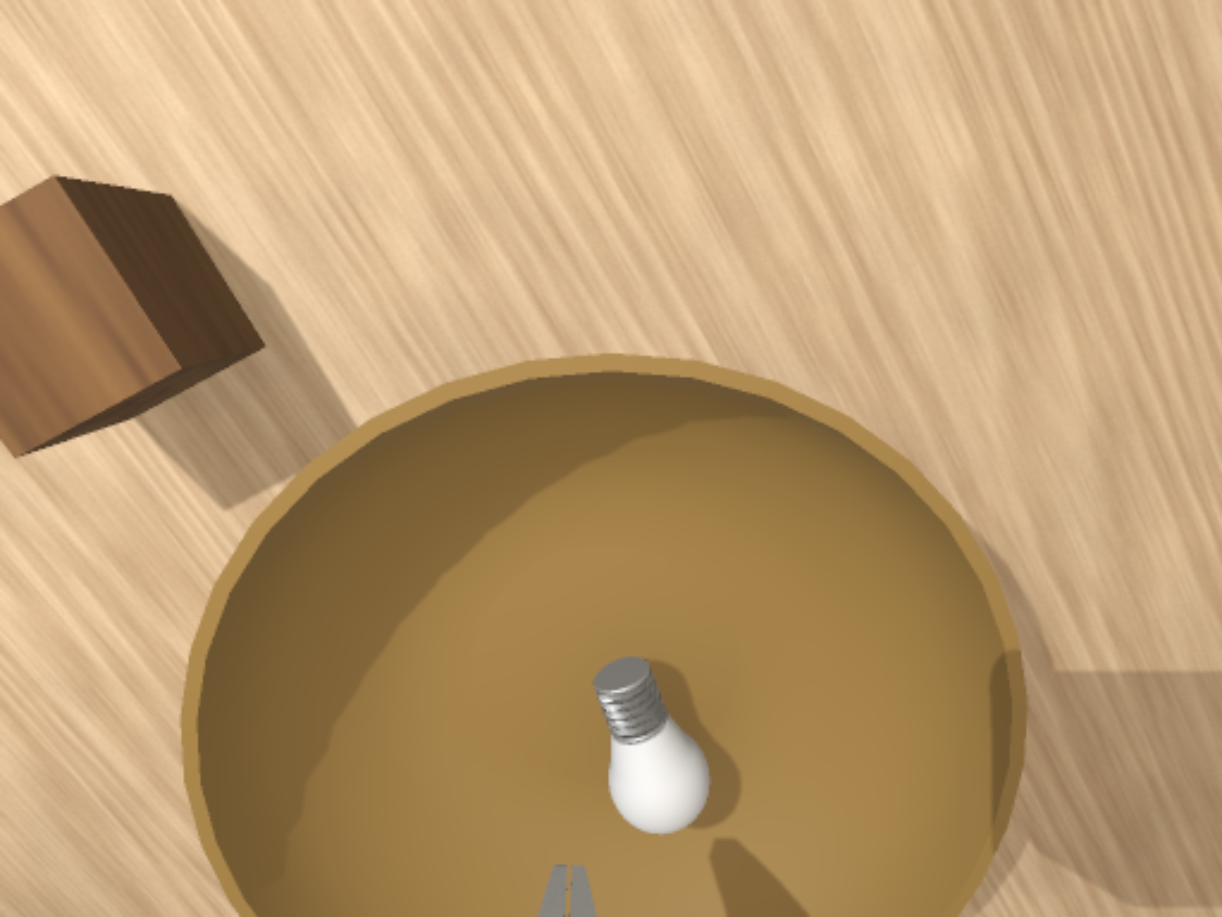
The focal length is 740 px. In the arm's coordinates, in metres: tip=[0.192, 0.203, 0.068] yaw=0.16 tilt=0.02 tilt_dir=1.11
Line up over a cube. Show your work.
Cube: pixel (103, 311)
Where the gripper would land: (574, 693)
Offset right in the picture ~ -0.084 m
Offset up in the picture ~ 0.089 m
Picture right, in the arm's axes = (cos(yaw), sin(yaw)) = (cos(0.16), sin(0.16)) = (0.987, 0.159)
Picture up, in the arm's axes = (-sin(yaw), cos(yaw)) = (-0.159, 0.987)
Move = offset right * picture right + offset up * picture up = -0.084 * (0.987, 0.159) + 0.089 * (-0.159, 0.987) = (-0.097, 0.074) m
New position = tip + move = (0.192, 0.203) + (-0.097, 0.074) = (0.095, 0.277) m
Distance to move = sqrt((-0.097)**2 + 0.074**2) = 0.122 m
Lined up already (within 0.02 m)? 0.122 >= 0.02, so no
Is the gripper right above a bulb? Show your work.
Bulb: pixel (650, 751)
Where the gripper would land: (574, 693)
Offset right in the picture ~ 0.017 m
Offset up in the picture ~ -0.002 m
Picture right, in the arm's axes = (cos(yaw), sin(yaw)) = (cos(0.16), sin(0.16)) = (0.987, 0.159)
Picture up, in the arm's axes = (-sin(yaw), cos(yaw)) = (-0.159, 0.987)
Move = offset right * picture right + offset up * picture up = 0.017 * (0.987, 0.159) + (-0.002) * (-0.159, 0.987) = (0.017, 0.001) m
New position = tip + move = (0.192, 0.203) + (0.017, 0.001) = (0.209, 0.204) m
Distance to move = sqrt(0.017**2 + 0.001**2) = 0.017 m
Lined up (within 0.02 m)? 0.017 < 0.02, so yes
